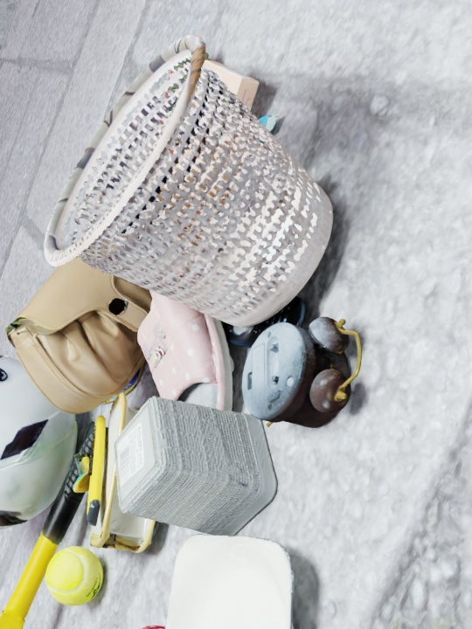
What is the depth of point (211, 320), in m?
0.843
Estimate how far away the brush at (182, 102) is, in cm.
102.1
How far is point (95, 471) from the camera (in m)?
0.879
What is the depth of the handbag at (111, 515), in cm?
90.3
